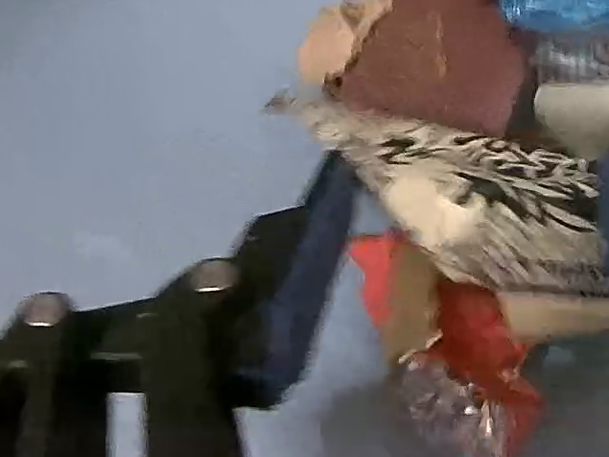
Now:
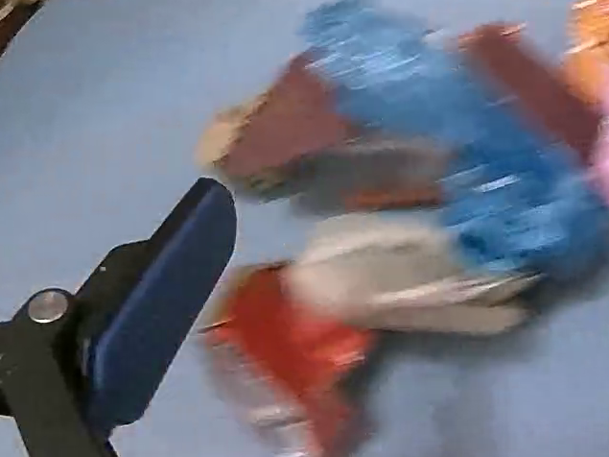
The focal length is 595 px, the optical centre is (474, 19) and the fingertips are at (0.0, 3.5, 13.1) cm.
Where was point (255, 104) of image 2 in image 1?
[381, 4]
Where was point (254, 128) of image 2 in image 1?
[379, 37]
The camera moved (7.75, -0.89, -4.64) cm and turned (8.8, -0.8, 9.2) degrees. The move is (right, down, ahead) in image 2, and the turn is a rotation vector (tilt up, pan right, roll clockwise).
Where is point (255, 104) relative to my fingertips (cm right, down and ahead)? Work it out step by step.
Same point in image 1: (381, 4)
Lens distortion: too large to triangulate
Depth by eye ~ 26.7 cm
Right of the camera ~ -10.4 cm
Down from the camera ~ 4.0 cm
Offset = (right, down, depth) - fingertips = (-10.4, 4.0, 26.7) - (0.0, 3.5, 13.1) = (-10.4, 0.5, 13.6) cm
Would the fingertips close on that exact spot? no
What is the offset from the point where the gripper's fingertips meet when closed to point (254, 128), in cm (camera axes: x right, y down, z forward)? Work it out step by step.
Same point in image 1: (379, 37)
Lens distortion: too large to triangulate
Depth by eye ~ 24.7 cm
Right of the camera ~ -9.7 cm
Down from the camera ~ 4.8 cm
Offset = (right, down, depth) - fingertips = (-9.7, 4.8, 24.7) - (0.0, 3.5, 13.1) = (-9.7, 1.3, 11.6) cm
Would the fingertips close on that exact spot? no
